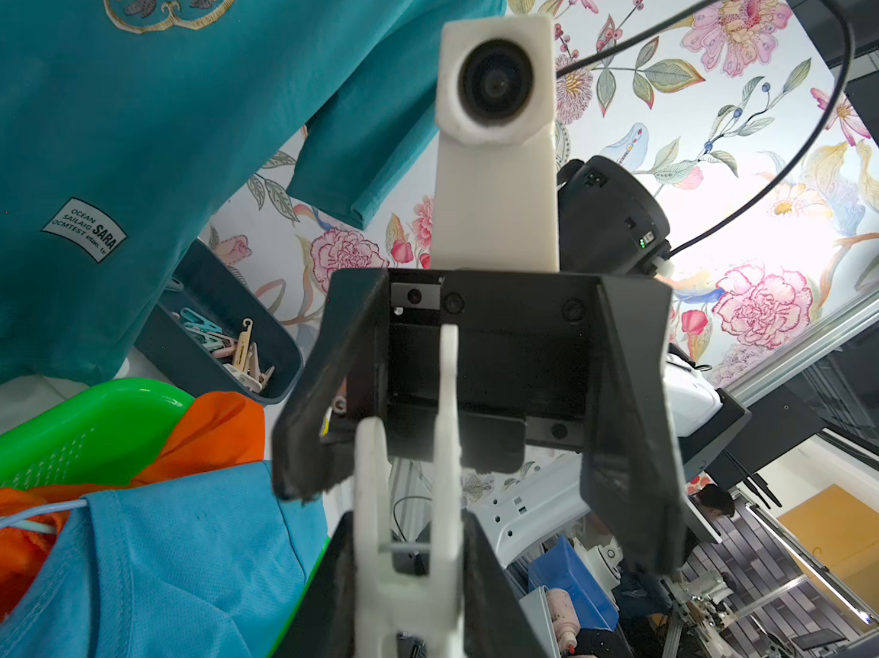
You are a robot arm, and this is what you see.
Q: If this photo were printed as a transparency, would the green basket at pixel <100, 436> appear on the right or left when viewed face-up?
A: Left.
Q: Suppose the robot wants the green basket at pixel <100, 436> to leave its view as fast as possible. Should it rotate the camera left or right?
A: Right.
